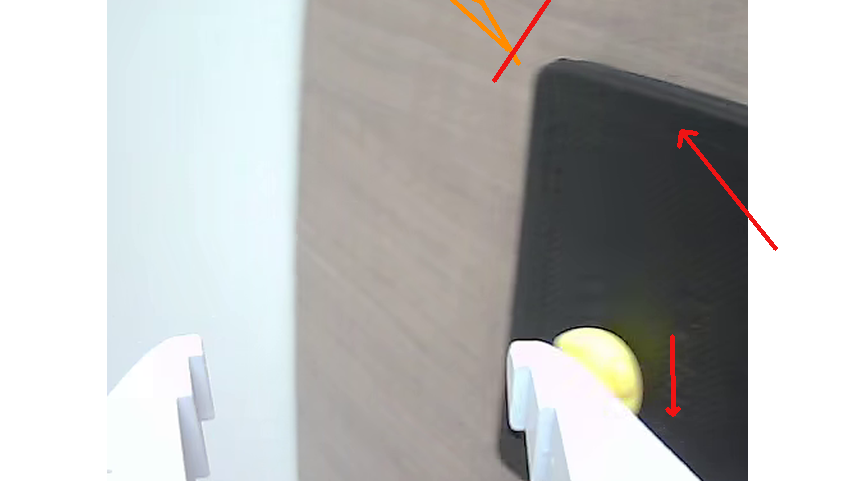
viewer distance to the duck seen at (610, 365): 217 mm
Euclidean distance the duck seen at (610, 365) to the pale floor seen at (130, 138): 276 mm
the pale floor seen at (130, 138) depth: 351 mm
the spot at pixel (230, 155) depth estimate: 384 mm
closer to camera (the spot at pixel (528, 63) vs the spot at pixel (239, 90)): the spot at pixel (528, 63)
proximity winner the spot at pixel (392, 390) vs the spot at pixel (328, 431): the spot at pixel (392, 390)
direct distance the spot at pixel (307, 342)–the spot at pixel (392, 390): 89 mm
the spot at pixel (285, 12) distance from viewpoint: 370 mm
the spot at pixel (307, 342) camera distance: 424 mm
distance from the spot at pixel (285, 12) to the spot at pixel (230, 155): 87 mm
